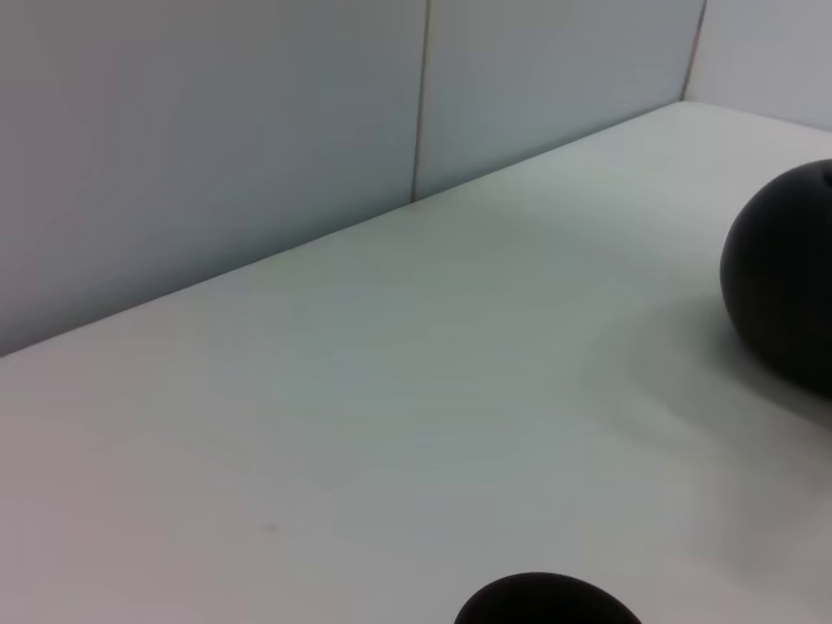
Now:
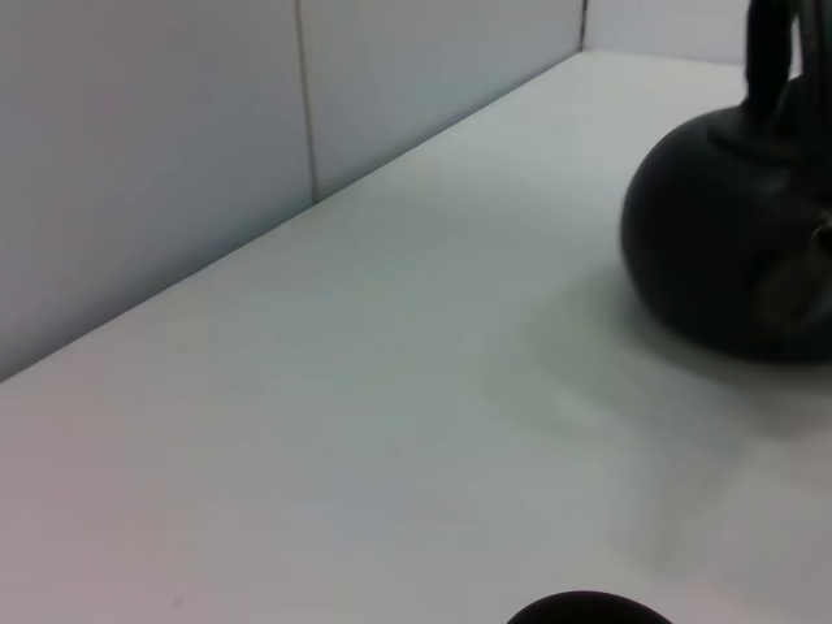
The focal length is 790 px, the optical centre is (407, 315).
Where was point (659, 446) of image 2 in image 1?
[743, 470]
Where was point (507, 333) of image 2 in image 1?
[596, 345]
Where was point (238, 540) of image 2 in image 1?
[325, 489]
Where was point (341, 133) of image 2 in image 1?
[448, 139]
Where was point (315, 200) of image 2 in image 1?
[412, 199]
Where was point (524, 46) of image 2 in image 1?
[630, 85]
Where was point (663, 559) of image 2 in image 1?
[742, 574]
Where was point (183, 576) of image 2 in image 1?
[272, 513]
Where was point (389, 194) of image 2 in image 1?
[485, 204]
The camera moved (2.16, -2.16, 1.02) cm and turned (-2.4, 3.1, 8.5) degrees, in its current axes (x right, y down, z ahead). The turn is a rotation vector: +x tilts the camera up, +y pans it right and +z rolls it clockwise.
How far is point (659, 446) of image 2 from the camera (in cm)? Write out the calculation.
In image 1: (743, 470)
Lens distortion: small
Without the rotation = (743, 470) rotated by (2.4, -3.1, -8.5) degrees = (708, 386)
Shift in y = 386 − 446 = -60 px
Pixels from centre = 386 − 315 = 71 px
Depth = (focal length × move down − pixels from centre × move ahead) ÷ shift = (790 × (-2.16) − 71 × 1.02) ÷ (-60) = (-1706.4 − 72.42) ÷ (-60) = -1778.82 ÷ (-60) = 29.6 cm
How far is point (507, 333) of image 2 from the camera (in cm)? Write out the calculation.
In image 1: (596, 345)
Lens distortion: small
Without the rotation = (596, 345) rotated by (2.4, -3.1, -8.5) degrees = (551, 287)
Shift in y = 287 − 333 = -46 px
Pixels from centre = 287 − 315 = -28 px
Depth = (focal length × move down − pixels from centre × move ahead) ÷ shift = (790 × (-2.16) − (-28) × 1.02) ÷ (-46) = (-1706.4 − (-28.56)) ÷ (-46) = -1677.84 ÷ (-46) = 36.5 cm
